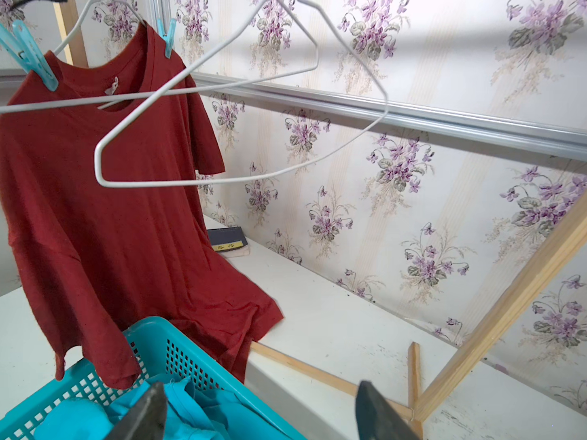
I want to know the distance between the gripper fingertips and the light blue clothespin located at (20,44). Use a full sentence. The straight-line distance between the gripper tips and the light blue clothespin located at (20,44) is 31.1cm.
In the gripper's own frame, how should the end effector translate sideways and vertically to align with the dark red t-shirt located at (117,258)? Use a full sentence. The sideways and vertical offset from the gripper's axis to the dark red t-shirt located at (117,258) is 20.3cm to the left and 10.5cm down.
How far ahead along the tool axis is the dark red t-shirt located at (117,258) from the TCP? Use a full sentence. The approach-axis offset between the TCP and the dark red t-shirt located at (117,258) is 26.9cm.
